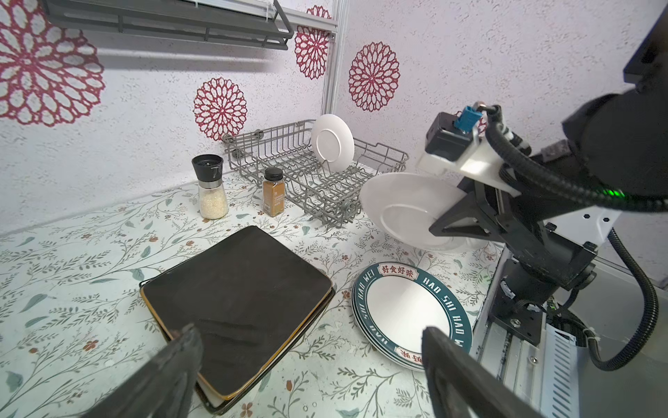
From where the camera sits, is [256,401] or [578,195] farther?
[256,401]

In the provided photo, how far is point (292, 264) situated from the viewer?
392 mm

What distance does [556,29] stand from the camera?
527mm

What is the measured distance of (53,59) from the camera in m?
0.436

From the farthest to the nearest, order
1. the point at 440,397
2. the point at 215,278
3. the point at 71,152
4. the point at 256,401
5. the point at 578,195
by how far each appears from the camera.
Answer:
1. the point at 71,152
2. the point at 215,278
3. the point at 256,401
4. the point at 578,195
5. the point at 440,397

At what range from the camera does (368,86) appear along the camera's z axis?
87.2 centimetres

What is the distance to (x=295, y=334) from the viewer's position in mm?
304

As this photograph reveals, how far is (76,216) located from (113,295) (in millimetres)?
272

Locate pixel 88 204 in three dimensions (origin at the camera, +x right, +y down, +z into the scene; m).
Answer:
(-0.539, -0.005, 0.558)

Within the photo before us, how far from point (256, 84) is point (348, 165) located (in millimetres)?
381

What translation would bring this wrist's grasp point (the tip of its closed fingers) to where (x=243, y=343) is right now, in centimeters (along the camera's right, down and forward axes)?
(-8.5, 10.4, 18.9)

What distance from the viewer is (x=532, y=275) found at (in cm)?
40.9

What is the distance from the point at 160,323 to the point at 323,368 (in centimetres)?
21.7

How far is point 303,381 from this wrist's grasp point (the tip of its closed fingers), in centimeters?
26.7

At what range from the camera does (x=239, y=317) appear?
312 mm

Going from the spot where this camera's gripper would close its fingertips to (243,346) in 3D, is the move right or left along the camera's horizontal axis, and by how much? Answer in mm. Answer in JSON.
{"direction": "left", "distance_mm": 84}

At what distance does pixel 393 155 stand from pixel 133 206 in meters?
0.823

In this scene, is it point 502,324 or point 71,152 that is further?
point 71,152

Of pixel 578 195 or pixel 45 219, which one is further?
pixel 45 219

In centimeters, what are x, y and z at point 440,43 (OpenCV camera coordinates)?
(36.9, -44.7, 68.0)

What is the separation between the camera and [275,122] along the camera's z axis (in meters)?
0.864

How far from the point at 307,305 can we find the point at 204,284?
154 millimetres

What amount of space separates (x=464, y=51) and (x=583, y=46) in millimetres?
232

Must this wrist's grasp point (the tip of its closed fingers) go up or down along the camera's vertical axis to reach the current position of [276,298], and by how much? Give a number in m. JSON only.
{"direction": "down", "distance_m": 0.074}

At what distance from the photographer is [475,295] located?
0.452 meters

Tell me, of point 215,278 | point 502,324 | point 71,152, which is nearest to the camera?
point 215,278

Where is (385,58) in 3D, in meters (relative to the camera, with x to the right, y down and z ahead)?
(0.244, -0.476, 0.799)
